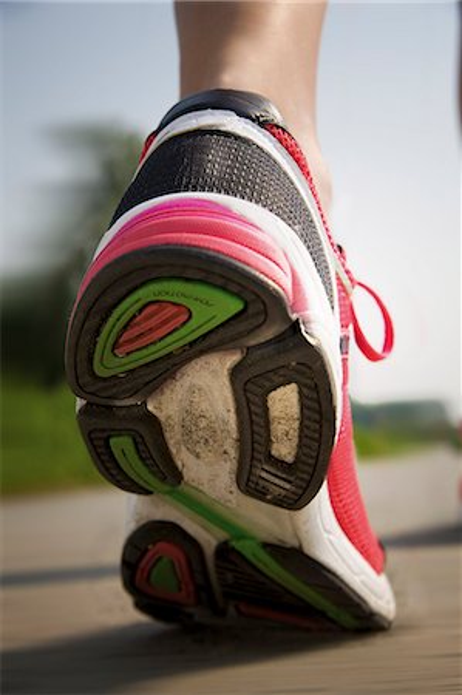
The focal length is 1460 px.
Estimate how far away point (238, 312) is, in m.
0.455
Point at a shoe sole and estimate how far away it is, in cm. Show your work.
Location: (147, 357)
Opposite edges: (150, 218), (264, 617)
Size in the image = √((264 − 150)² + (617 − 218)²) = 415 px
True size ≈ 13.4 cm
Depth = focal length × true size ÷ size in the image = 1460 × 13.4 ÷ 415 = 47.1 cm
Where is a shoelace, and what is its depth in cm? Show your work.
Location: (356, 322)
Opposite edges: (339, 244), (383, 359)
Size in the image = √((383 − 339)² + (359 − 244)²) = 123 px
True size ≈ 4.8 cm
Depth = focal length × true size ÷ size in the image = 1460 × 4.8 ÷ 123 = 57.0 cm
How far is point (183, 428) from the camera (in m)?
0.493
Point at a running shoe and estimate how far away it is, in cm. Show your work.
Location: (229, 382)
Opposite edges: (192, 99), (261, 618)
Size in the image = √((261 − 192)² + (618 − 99)²) = 524 px
True size ≈ 17.5 cm
Depth = focal length × true size ÷ size in the image = 1460 × 17.5 ÷ 524 = 48.8 cm
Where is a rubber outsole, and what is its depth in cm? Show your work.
Location: (232, 584)
Opposite edges: (121, 566), (387, 624)
Size in the image = √((387 − 121)² + (624 − 566)²) = 272 px
True size ≈ 10.7 cm
Depth = focal length × true size ÷ size in the image = 1460 × 10.7 ÷ 272 = 57.4 cm
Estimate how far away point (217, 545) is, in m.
0.558
